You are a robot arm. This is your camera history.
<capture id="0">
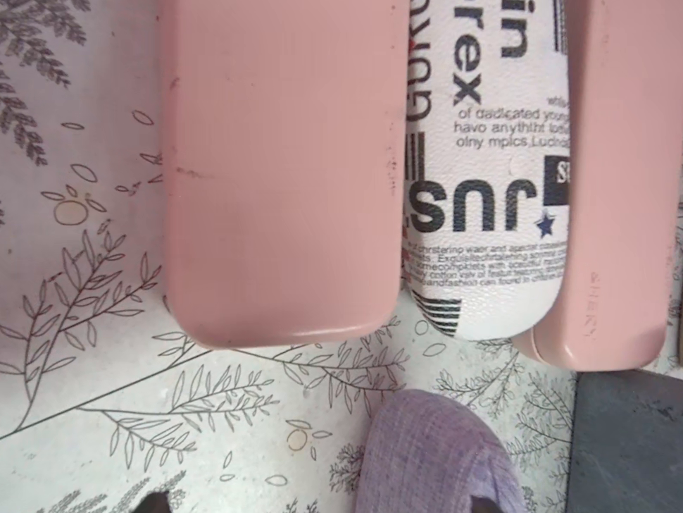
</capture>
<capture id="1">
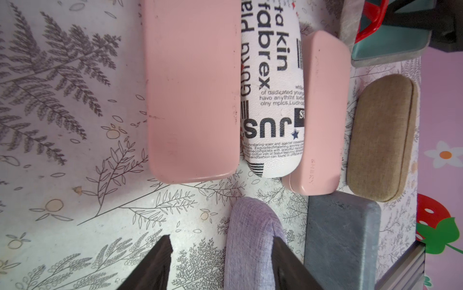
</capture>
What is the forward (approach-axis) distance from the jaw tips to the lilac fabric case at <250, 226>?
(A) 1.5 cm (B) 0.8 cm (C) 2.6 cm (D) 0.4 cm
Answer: C
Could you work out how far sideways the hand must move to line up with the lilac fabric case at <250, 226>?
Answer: 1.9 cm right
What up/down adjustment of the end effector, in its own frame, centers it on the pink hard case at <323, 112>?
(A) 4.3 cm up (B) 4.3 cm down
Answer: A
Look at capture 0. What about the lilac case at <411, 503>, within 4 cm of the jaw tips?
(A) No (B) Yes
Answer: A
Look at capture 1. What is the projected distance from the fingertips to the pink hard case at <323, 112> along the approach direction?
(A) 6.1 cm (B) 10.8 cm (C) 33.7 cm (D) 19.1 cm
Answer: B
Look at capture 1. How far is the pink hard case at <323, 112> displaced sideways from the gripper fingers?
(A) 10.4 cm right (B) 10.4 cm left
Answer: A
